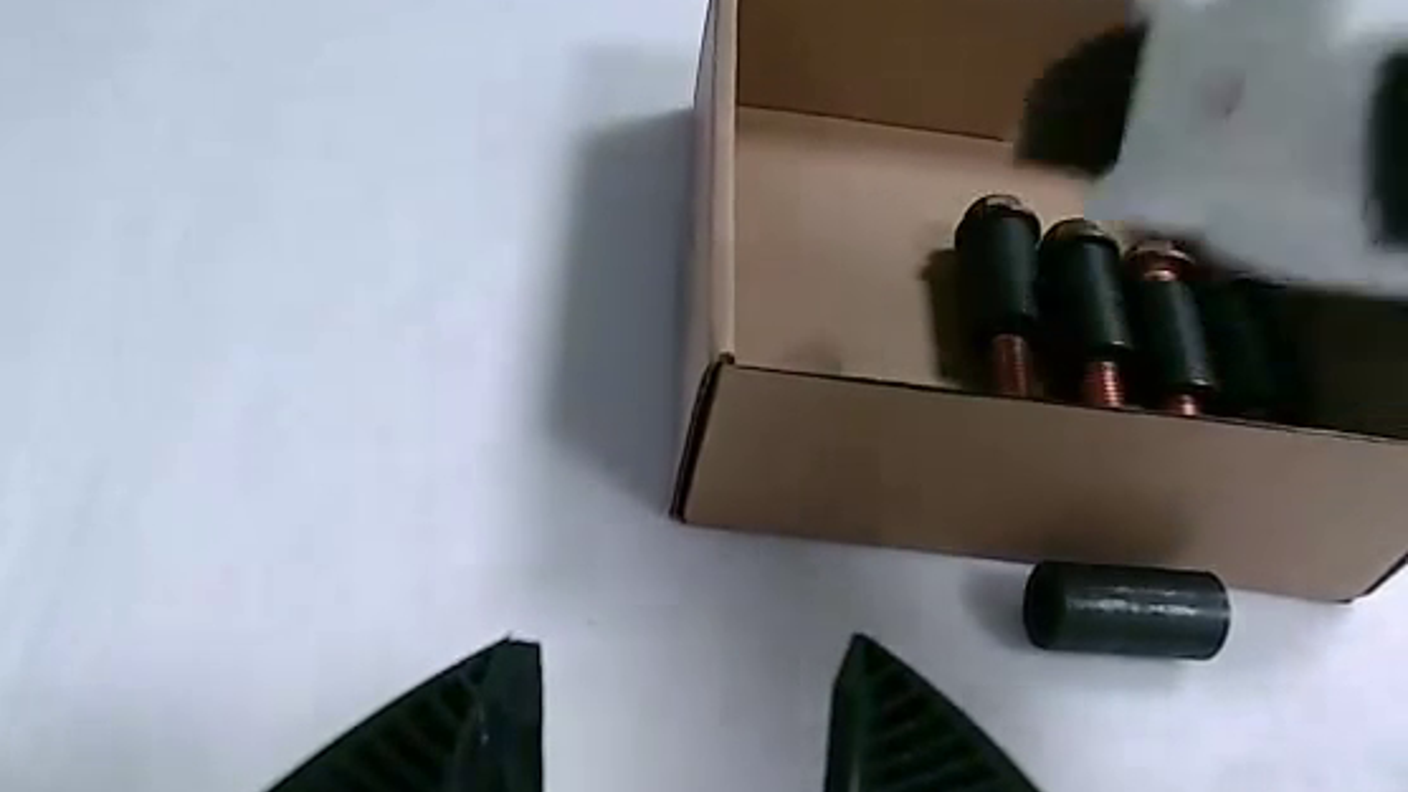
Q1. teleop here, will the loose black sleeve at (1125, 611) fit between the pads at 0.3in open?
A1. No.

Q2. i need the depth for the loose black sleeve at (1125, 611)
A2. It's about 22.7cm away.

